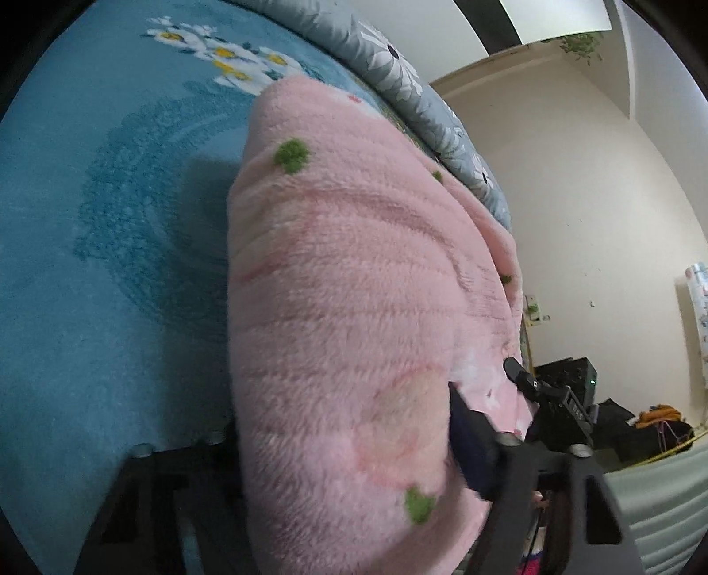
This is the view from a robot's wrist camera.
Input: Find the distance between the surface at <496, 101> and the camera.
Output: 202.1 centimetres
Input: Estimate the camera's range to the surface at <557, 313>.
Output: 163.7 centimetres
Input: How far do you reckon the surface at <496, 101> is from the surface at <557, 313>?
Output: 236.6 centimetres
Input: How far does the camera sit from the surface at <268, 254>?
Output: 6.9 centimetres
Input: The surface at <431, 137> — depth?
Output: 51.4 centimetres
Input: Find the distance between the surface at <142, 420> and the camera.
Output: 8.2 centimetres
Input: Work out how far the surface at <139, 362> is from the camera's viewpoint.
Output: 8.8 centimetres
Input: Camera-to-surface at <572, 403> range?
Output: 18.3 centimetres
